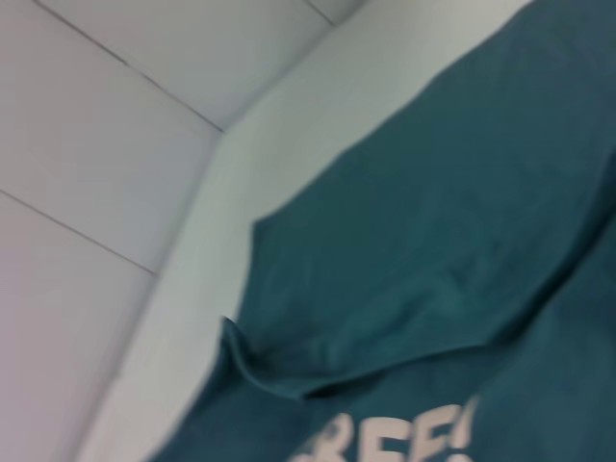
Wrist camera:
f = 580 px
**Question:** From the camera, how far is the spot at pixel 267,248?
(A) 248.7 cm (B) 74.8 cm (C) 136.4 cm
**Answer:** B

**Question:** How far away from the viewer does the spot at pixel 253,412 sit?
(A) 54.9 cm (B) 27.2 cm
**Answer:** A

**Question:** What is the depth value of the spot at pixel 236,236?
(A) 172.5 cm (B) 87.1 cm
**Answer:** B

